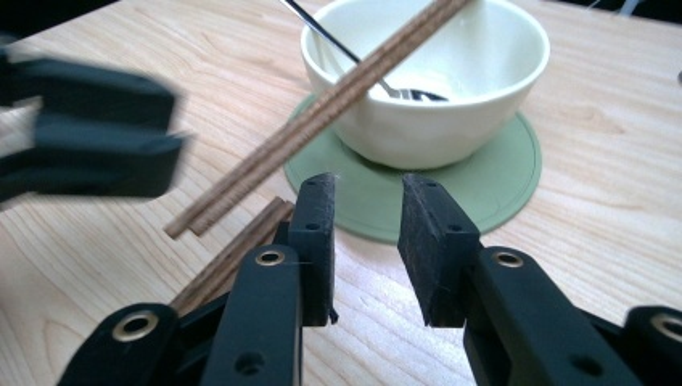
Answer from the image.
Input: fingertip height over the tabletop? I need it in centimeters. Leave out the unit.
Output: 6.6
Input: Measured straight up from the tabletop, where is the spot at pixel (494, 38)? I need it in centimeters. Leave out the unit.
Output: 5.4
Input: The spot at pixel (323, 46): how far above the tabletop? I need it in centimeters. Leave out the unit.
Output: 5.8
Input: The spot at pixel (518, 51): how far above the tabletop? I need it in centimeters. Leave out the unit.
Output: 5.7
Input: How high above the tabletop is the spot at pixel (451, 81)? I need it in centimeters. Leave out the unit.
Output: 2.4
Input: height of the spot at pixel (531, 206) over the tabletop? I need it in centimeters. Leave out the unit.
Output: 0.0
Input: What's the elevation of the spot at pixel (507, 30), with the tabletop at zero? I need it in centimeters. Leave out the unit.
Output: 6.1
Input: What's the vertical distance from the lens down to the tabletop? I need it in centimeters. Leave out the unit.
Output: 15.7
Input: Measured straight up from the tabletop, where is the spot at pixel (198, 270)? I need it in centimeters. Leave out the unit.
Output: 0.0
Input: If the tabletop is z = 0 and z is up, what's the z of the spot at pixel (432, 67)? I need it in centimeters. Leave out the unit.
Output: 2.8
